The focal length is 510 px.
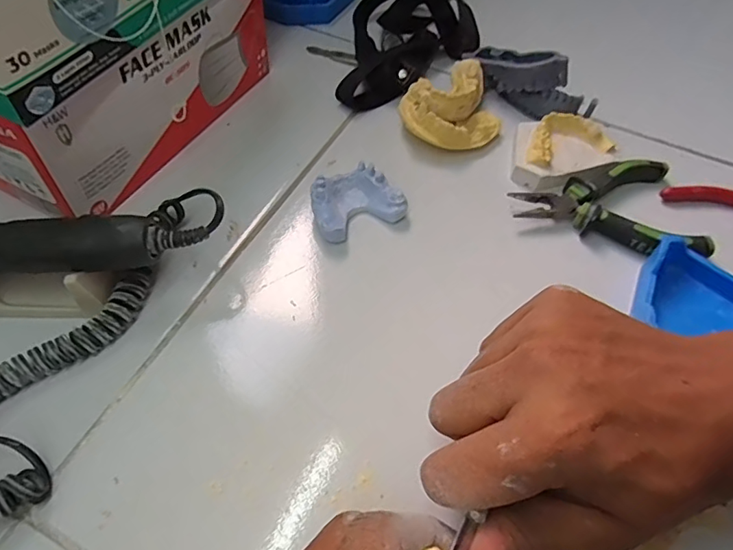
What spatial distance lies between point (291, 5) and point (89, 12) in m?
0.237

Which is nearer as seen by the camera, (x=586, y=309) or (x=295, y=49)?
(x=586, y=309)

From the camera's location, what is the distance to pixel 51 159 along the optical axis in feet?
0.867

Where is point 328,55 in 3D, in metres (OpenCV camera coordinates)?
(-0.032, -0.181, 0.423)

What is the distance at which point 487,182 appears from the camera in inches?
14.07

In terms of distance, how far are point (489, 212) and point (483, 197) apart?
0.046 ft

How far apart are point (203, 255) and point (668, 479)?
251mm

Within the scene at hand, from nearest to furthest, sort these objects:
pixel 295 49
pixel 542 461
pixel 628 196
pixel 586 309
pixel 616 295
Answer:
pixel 542 461 → pixel 586 309 → pixel 616 295 → pixel 628 196 → pixel 295 49

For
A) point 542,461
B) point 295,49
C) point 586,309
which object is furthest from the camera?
point 295,49

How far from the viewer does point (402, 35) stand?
0.424 meters

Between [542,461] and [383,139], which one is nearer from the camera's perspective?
[542,461]

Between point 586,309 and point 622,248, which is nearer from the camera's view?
point 586,309

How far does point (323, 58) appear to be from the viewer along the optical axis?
42.2cm

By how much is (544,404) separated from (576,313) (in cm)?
4.8

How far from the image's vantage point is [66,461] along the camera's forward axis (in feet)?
0.773

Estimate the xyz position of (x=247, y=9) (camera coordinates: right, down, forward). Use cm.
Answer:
(-8.3, -18.3, 35.1)

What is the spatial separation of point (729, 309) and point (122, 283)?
34.0cm

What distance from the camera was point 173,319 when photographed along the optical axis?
0.927 feet

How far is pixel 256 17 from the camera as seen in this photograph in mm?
367

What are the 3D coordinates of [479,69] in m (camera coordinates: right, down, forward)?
(0.084, -0.152, 0.385)

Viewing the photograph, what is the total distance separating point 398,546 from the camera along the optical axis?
17.7cm

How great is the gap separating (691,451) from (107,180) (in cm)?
31.7

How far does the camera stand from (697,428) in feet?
0.620
